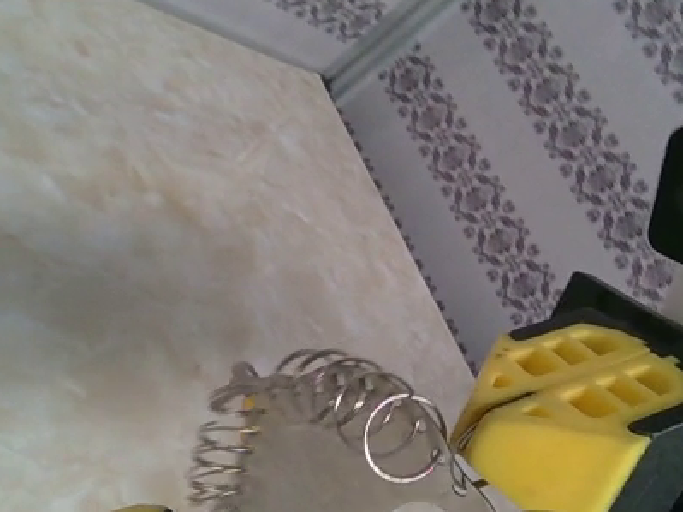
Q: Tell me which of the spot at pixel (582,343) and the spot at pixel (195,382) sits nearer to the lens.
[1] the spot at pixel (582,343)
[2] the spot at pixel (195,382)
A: [1]
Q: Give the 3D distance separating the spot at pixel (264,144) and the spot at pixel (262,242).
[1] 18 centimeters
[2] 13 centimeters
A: [2]
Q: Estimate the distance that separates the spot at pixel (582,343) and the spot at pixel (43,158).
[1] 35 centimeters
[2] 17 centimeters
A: [1]
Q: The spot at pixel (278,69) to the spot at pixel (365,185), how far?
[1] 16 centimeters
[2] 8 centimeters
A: [1]
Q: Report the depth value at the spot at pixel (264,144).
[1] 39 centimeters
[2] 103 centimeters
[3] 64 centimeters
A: [3]
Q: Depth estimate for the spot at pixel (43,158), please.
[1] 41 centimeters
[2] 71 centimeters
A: [1]
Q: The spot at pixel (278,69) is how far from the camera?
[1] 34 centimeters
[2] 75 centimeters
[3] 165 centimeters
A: [2]
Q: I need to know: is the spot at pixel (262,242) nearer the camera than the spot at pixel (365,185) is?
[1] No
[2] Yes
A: [2]
